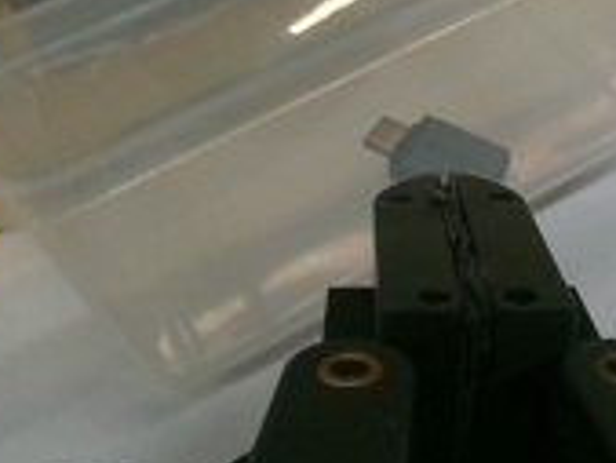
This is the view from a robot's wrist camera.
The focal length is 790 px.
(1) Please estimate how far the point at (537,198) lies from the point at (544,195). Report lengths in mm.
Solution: 2 mm.
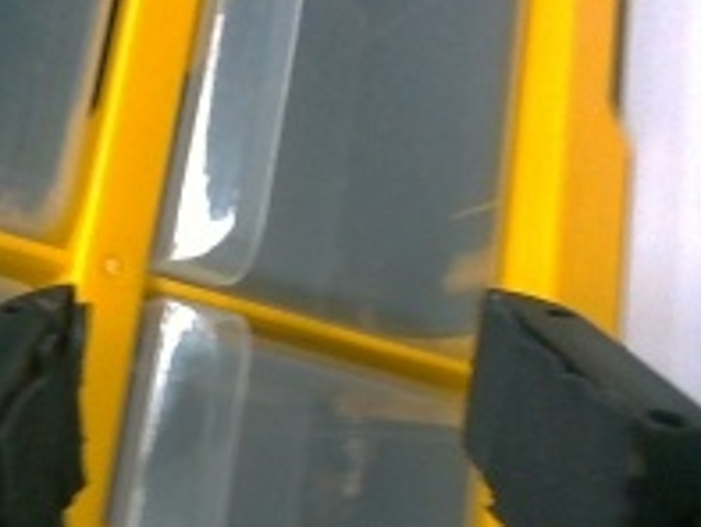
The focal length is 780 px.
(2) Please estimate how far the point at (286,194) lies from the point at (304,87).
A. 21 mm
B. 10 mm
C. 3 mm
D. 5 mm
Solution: A. 21 mm
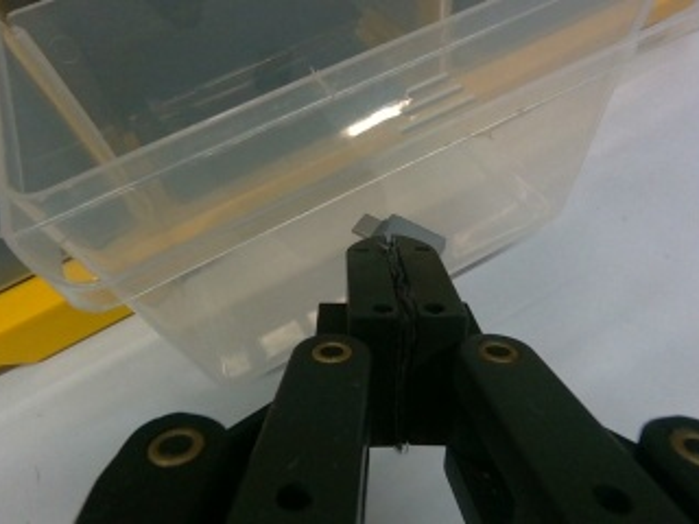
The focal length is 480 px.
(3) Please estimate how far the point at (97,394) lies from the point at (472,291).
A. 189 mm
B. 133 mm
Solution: B. 133 mm
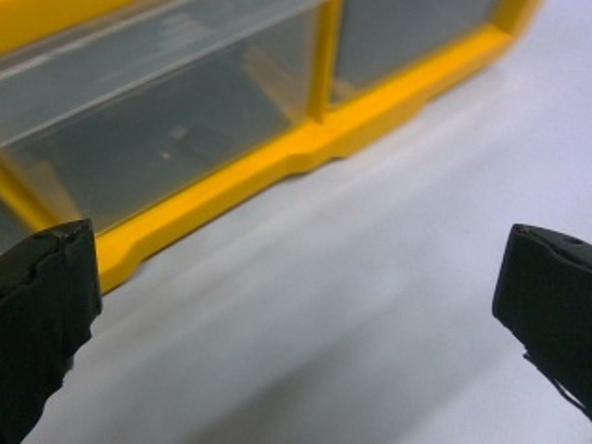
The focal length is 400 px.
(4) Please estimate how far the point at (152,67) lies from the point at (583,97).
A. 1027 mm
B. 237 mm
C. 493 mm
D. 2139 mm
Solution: B. 237 mm
